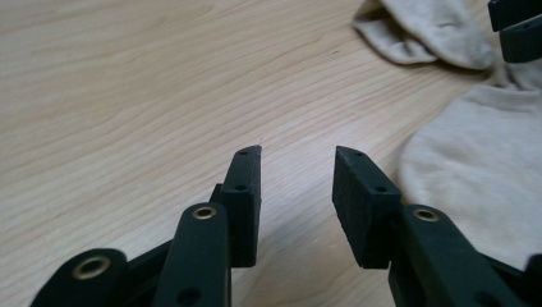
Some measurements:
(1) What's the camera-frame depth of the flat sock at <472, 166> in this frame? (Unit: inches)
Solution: 5.7
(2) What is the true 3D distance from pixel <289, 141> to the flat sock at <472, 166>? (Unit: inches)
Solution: 3.8
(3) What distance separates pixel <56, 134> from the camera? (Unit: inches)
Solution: 6.0
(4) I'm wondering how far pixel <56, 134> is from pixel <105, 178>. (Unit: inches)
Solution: 1.8
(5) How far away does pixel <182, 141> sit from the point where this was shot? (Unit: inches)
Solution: 6.0
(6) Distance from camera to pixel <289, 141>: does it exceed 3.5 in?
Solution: yes
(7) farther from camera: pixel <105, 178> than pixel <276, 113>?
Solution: no
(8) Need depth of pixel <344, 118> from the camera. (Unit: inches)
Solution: 6.6
